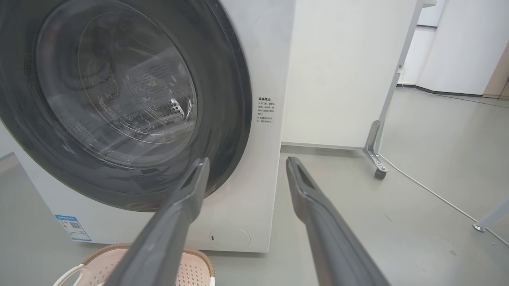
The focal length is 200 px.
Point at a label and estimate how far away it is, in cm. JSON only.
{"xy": [265, 104], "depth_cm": 36.2}
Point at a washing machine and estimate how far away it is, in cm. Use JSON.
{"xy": [144, 80], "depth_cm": 38.0}
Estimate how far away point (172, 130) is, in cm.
42.6
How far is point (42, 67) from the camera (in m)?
0.33
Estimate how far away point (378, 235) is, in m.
0.67
